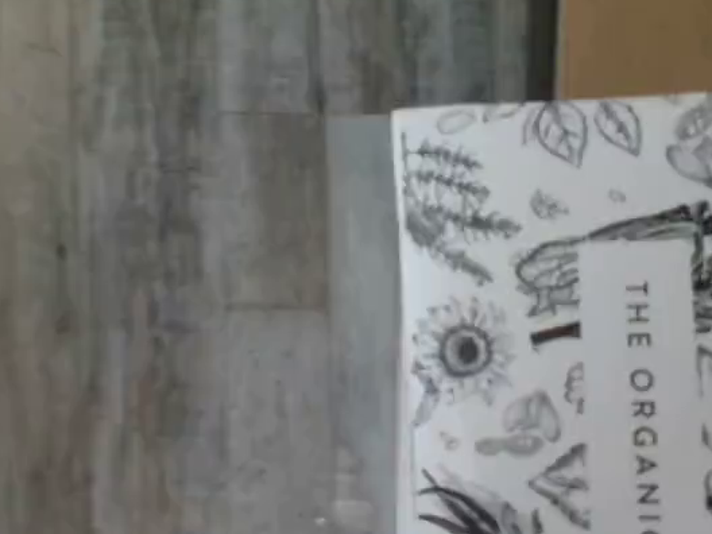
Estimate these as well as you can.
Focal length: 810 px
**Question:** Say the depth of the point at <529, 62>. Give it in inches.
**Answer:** ~15.6 in.

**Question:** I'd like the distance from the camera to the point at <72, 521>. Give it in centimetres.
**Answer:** ~42.0 cm.

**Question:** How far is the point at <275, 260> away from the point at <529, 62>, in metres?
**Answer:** ~0.158 m.

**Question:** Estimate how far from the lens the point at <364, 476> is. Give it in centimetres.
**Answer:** ~41.3 cm.

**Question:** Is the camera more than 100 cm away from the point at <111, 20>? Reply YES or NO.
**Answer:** NO.

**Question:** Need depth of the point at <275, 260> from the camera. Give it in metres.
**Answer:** ~0.408 m.

